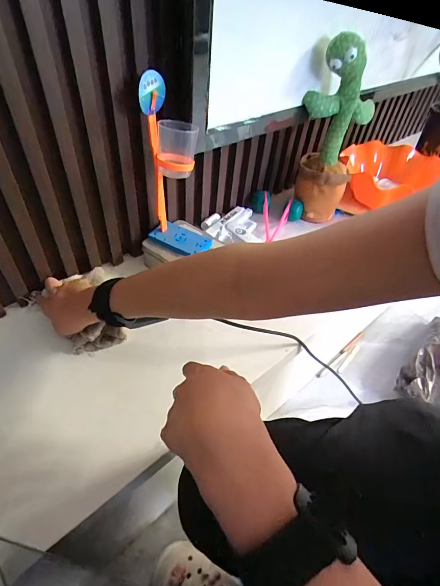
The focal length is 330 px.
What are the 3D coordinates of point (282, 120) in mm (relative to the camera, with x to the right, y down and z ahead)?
(106, -297, 571)

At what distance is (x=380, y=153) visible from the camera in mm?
812

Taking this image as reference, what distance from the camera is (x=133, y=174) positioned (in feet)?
1.742

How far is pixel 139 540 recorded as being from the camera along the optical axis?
22.12 inches

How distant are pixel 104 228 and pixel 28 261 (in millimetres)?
129

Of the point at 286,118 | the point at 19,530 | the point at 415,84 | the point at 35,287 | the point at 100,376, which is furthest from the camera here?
the point at 415,84

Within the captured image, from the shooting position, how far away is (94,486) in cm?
35.2

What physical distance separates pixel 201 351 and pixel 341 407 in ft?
1.442

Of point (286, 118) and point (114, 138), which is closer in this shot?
point (114, 138)

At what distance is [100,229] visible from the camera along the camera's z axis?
1.801 feet

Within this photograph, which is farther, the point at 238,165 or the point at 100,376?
the point at 238,165

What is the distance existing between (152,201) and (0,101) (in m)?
0.260

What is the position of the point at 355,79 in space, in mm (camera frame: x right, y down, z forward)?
(221, -351, 545)

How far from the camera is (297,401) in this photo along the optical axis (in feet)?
2.494

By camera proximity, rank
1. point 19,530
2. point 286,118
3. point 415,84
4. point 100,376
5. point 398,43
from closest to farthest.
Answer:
1. point 19,530
2. point 100,376
3. point 286,118
4. point 398,43
5. point 415,84

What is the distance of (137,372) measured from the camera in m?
0.457

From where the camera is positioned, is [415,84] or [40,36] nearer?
[40,36]

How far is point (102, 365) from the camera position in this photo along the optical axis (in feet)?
1.494

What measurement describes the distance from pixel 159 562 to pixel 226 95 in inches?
38.09

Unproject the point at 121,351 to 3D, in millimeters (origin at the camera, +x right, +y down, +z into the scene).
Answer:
(-139, 83, 471)

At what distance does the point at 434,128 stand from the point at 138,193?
676mm

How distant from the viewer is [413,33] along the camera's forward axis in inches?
25.38

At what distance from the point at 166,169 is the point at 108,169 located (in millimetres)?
96
